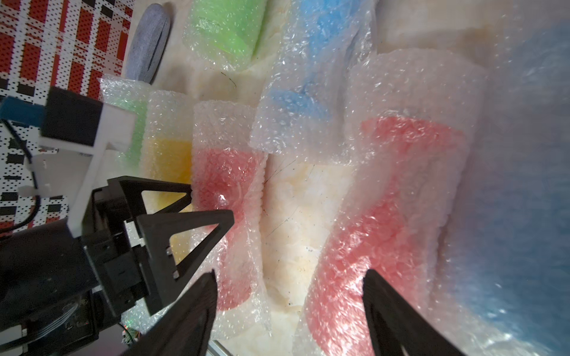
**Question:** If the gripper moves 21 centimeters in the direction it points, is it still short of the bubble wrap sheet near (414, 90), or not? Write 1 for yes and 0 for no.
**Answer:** 0

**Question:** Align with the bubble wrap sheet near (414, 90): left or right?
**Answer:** Right

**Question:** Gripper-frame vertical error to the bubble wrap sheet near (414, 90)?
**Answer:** Up: 7.5 centimeters

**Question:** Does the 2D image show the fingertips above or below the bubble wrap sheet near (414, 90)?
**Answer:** Below

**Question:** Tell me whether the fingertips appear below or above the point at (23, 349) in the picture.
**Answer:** Above

